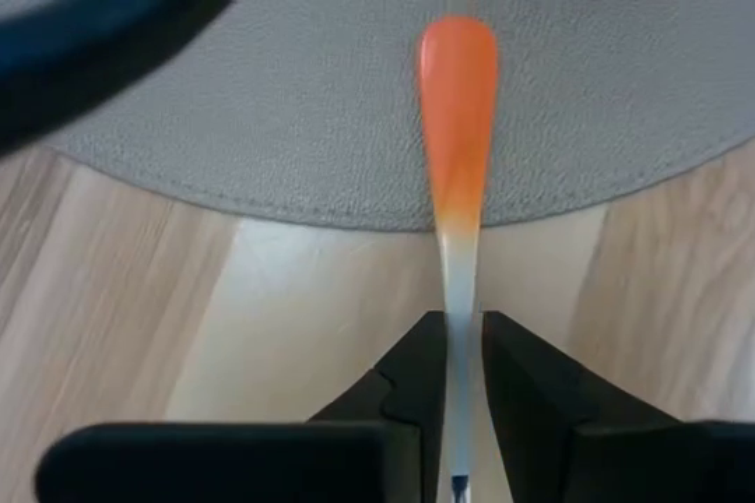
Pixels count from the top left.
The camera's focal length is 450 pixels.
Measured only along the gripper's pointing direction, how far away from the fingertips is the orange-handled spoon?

About 3.3 cm.

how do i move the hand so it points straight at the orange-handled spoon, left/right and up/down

Left 0.2 cm, then up 6.7 cm.

